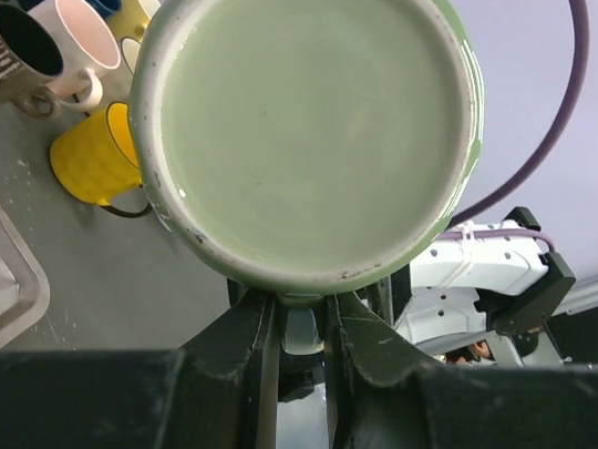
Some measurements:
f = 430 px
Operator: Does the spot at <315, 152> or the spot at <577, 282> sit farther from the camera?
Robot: spot at <577, 282>
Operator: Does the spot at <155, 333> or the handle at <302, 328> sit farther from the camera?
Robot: spot at <155, 333>
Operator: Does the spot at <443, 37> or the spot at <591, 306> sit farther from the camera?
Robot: spot at <591, 306>
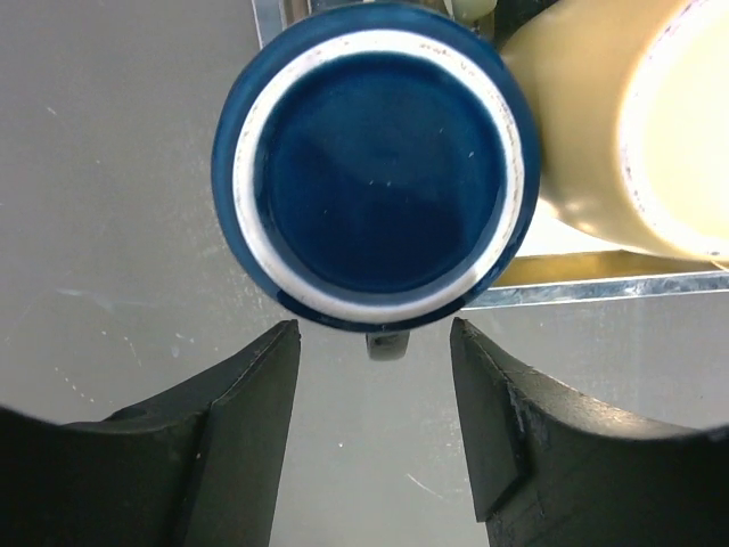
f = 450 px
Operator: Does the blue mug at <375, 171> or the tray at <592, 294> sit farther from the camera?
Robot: tray
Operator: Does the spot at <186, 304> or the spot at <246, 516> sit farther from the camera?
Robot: spot at <186, 304>
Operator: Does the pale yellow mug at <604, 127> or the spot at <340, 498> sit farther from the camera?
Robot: spot at <340, 498>
